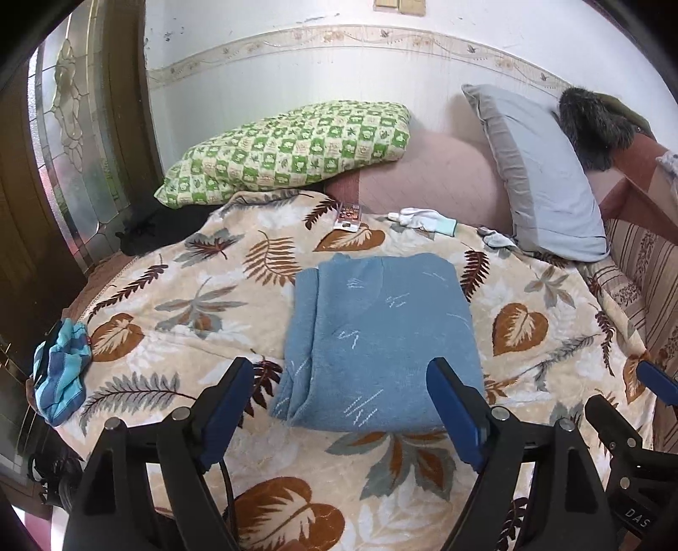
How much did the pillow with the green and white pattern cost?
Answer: I can't tell its price from the photo.
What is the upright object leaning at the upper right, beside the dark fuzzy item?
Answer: It's a light grey pillow.
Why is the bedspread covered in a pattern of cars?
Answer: It's patterned with leaves, not cars.
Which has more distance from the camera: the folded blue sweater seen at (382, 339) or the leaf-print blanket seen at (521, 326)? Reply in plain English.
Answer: Comparing how far the leaf-print blanket seen at (521, 326) and the folded blue sweater seen at (382, 339) are from the camera, the farther is the leaf-print blanket.
